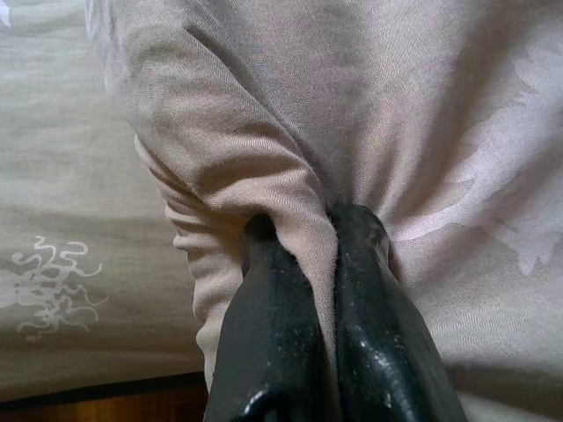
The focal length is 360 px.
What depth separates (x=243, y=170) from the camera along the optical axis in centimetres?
7.8

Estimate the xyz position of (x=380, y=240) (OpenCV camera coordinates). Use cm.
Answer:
(2.3, 0.7, 8.3)

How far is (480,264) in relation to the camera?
89 millimetres

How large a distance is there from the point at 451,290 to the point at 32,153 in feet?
0.77

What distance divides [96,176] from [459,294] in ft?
0.63

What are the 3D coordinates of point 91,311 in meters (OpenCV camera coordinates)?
(-0.104, 0.054, 0.190)

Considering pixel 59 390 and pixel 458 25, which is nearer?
pixel 458 25

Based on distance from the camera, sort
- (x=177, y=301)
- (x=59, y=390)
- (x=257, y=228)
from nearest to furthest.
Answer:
(x=257, y=228) < (x=177, y=301) < (x=59, y=390)

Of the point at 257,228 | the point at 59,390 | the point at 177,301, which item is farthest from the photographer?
the point at 59,390

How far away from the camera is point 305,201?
0.240ft

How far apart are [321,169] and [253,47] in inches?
1.44

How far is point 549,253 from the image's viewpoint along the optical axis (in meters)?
0.09

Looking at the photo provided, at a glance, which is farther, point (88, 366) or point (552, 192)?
point (88, 366)

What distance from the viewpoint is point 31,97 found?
0.22m

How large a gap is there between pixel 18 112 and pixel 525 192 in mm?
271

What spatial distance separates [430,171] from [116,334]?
0.18m

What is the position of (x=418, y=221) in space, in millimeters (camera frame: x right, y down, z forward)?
(36, 3, 95)

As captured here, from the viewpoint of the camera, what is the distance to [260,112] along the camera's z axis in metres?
0.08

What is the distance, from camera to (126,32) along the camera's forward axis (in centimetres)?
8.7

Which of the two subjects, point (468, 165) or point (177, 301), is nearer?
point (468, 165)

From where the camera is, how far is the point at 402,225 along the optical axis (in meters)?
0.10

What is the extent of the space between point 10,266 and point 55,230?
31 mm

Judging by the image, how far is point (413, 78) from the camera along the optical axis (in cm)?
9.4
